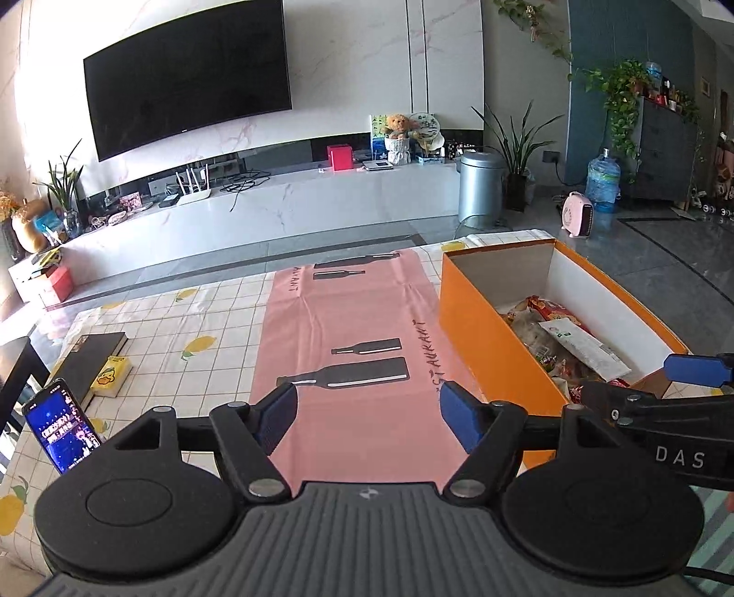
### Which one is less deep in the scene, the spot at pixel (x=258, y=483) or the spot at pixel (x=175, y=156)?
The spot at pixel (x=258, y=483) sits closer.

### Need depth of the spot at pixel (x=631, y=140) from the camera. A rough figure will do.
Looks like 6 feet.

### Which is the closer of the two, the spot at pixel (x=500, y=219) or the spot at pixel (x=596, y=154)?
The nearer one is the spot at pixel (x=500, y=219).

